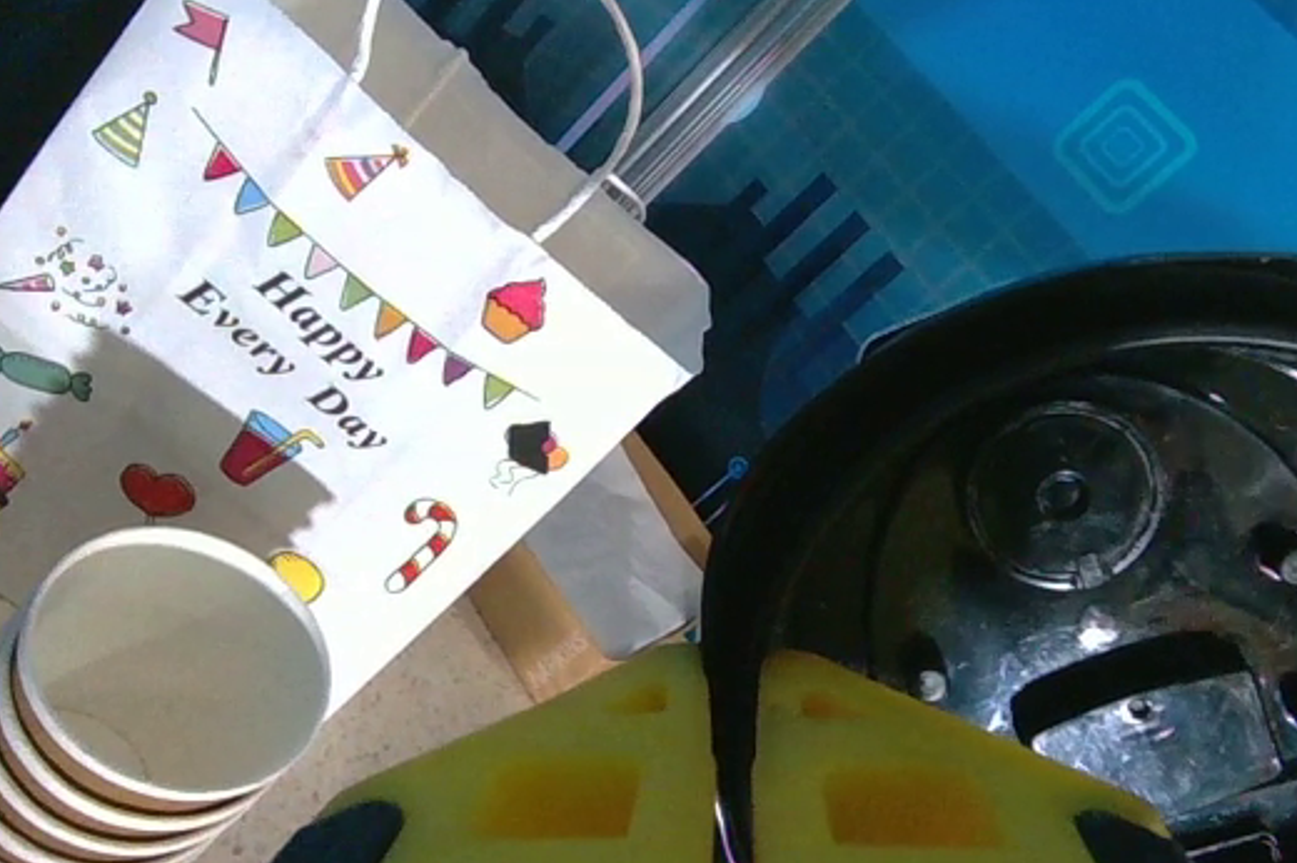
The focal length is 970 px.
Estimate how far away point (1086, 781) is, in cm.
6.7
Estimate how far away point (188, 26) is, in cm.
30.1
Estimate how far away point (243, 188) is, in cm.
32.2
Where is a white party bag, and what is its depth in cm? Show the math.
Location: (298, 308)
Endpoints: (69, 109), (586, 471)
Size in pixels = sqrt((586 - 69)^2 + (471 - 109)^2) = 631 px
Actual size: about 20.9 cm
Depth = focal length * actual size / size in pixels = 970 * 20.9 / 631 = 32.1 cm
